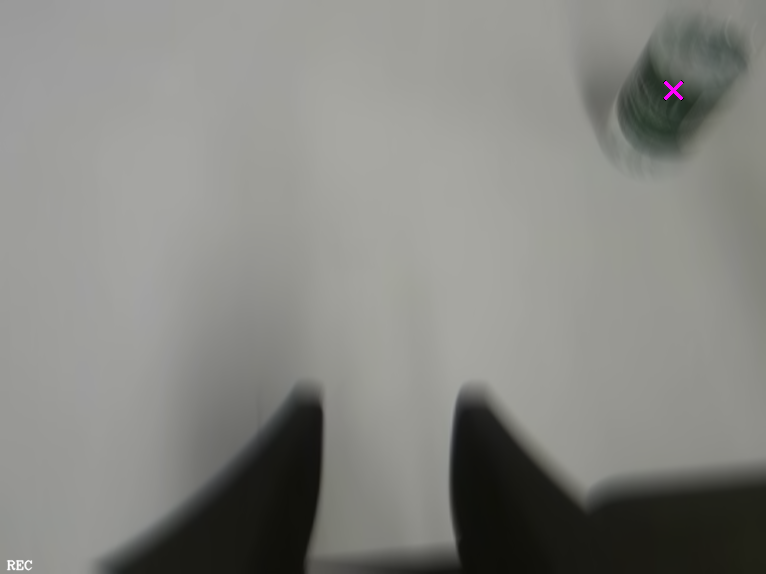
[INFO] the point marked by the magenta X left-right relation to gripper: right
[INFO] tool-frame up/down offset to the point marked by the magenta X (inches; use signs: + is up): 1.8
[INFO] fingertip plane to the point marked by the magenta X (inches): 10.2
